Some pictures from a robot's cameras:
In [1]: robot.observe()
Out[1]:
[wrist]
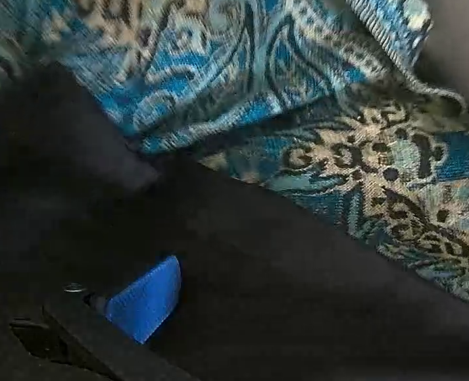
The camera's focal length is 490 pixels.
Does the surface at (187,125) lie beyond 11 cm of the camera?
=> yes
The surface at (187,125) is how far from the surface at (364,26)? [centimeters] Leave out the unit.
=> 8.8
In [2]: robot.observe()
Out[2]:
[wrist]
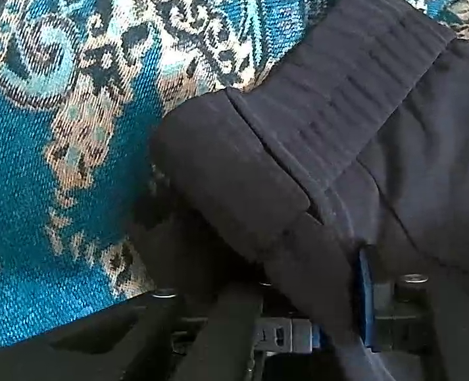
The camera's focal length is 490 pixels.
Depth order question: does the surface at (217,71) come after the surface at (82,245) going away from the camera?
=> yes
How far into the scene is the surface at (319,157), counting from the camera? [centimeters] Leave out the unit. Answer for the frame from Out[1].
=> 18.6
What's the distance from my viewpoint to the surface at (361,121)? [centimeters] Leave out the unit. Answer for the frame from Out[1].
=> 19.8
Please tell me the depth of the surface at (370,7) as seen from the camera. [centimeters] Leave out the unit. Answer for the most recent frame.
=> 18.1
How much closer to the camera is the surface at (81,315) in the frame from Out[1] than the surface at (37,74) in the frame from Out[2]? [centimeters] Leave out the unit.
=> 4.4
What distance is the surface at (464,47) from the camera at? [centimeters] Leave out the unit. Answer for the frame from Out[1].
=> 18.6
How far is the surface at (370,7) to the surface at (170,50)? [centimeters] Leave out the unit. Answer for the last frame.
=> 8.3
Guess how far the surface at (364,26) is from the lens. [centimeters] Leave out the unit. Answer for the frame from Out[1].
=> 20.1
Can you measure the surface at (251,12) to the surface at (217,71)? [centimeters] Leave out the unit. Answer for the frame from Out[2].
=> 2.8
